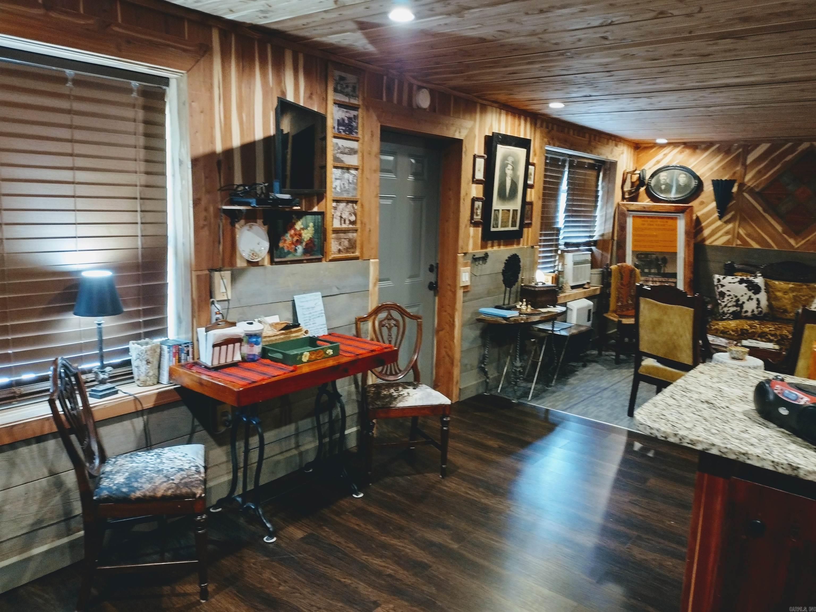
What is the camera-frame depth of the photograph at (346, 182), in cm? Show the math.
Edges: (345, 167), (345, 196)
Physical size parallel to the image plane: about 17.1 cm
Apparent size = 196 - 167 = 29 px
Focal length: about 640 px
Distance = focal length * physical size / apparent size = 640 * 17.1 / 29 = 377.4 cm
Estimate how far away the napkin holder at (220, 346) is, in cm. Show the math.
Edges: (197, 340), (242, 340)
Physical size parallel to the image plane: about 21.5 cm
Apparent size = 242 - 197 = 45 px
Distance = focal length * physical size / apparent size = 640 * 21.5 / 45 = 305.8 cm
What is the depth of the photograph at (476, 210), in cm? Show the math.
Edges: (478, 197), (476, 224)
Physical size parallel to the image plane: about 21.1 cm
Apparent size = sqrt((478 - 476)^2 + (224 - 197)^2) = 27 px
Distance = focal length * physical size / apparent size = 640 * 21.1 / 27 = 500.1 cm
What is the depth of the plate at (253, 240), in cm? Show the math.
Edges: (253, 222), (253, 261)
Physical size parallel to the image plane: about 20.0 cm
Apparent size = 261 - 222 = 39 px
Distance = focal length * physical size / apparent size = 640 * 20.0 / 39 = 328.2 cm
